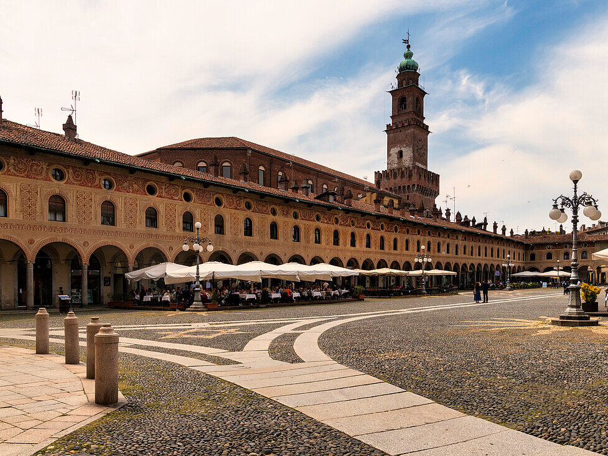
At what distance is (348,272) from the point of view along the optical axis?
1156 inches

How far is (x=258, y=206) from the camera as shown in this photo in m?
34.9

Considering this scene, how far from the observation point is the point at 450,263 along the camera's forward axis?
5830cm

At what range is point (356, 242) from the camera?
44245mm

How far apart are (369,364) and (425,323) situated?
25.2 ft

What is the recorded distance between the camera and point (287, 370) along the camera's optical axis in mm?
7768

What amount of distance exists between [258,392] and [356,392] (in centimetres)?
132

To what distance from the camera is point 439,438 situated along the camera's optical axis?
4.57 metres

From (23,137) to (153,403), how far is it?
2271cm

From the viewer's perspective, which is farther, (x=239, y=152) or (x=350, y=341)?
(x=239, y=152)

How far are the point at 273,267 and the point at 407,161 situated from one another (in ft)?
187

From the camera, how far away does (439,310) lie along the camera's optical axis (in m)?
22.3

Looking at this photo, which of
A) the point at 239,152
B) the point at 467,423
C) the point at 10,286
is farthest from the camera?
the point at 239,152

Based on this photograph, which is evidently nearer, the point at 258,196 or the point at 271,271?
the point at 271,271

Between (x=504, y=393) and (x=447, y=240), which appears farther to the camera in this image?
(x=447, y=240)

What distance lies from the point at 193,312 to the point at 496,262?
2353 inches

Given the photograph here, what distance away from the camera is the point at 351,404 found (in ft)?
18.8

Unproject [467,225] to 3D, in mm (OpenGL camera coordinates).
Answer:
(24041, 364, -68635)

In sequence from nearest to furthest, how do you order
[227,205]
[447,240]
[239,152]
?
[227,205], [239,152], [447,240]

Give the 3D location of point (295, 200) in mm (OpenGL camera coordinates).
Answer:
(-672, 2130, -36475)

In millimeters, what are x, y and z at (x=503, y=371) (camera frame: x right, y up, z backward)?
(3218, -2312, -7546)

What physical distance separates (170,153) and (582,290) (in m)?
35.1

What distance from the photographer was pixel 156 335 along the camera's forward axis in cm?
1297
